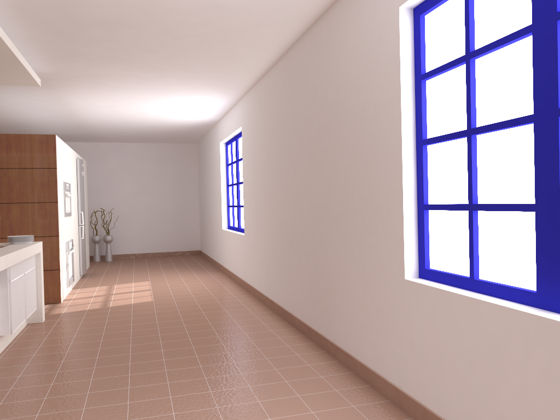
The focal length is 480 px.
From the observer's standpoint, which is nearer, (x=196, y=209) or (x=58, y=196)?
(x=58, y=196)

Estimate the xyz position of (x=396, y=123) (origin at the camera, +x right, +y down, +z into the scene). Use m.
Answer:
(0.63, -0.46, 2.61)

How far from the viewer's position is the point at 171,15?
3485 millimetres

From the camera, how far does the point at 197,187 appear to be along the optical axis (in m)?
10.9

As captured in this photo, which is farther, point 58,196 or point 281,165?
point 58,196

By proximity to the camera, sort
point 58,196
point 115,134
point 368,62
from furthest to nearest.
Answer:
point 115,134
point 58,196
point 368,62

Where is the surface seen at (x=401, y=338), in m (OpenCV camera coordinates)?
(0.66, 0.69, 2.62)

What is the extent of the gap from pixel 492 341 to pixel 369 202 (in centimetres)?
118

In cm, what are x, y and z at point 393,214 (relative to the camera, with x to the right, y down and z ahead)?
(62, 3, 266)

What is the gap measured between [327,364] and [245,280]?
3159mm

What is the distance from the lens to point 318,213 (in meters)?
3.76

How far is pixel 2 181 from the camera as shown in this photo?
5574mm

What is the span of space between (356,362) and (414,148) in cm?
145

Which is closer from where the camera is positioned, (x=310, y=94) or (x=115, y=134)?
(x=310, y=94)

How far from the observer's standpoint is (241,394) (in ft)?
9.43

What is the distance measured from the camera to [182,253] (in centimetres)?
1080

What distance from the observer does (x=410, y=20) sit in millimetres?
2566

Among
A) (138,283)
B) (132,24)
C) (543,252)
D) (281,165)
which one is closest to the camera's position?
(543,252)

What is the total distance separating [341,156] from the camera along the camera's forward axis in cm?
331

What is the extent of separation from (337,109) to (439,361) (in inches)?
71.2

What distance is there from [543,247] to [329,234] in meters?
1.87

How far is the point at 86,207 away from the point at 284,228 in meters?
5.70

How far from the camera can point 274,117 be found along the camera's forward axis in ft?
15.9
